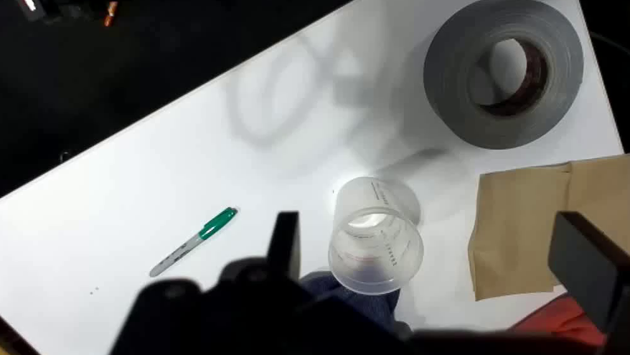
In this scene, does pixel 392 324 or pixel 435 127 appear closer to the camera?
pixel 435 127

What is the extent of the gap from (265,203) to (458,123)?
0.786 ft

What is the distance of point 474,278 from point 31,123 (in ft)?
4.170

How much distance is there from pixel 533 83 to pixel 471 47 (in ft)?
0.315

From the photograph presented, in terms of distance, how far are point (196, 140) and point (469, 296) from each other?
1.340 ft

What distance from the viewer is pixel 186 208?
554 mm

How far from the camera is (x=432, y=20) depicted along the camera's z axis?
482mm

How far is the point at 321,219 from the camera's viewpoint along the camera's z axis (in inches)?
22.39

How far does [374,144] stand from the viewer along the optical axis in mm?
533

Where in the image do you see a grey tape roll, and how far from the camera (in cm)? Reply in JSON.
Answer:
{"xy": [451, 83], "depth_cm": 48.9}

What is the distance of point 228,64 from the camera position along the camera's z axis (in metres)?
1.302

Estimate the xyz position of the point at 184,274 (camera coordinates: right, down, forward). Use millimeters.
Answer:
(-163, 121, 592)

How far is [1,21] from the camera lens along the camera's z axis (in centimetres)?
123.0

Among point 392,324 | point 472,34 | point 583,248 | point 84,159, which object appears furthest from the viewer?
point 392,324

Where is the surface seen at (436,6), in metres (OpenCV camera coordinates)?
(0.126, -0.177, 0.477)

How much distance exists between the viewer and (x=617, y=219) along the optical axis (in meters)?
0.585

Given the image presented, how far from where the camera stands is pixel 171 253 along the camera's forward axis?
57.8 cm

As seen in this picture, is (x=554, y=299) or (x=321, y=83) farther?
(x=554, y=299)
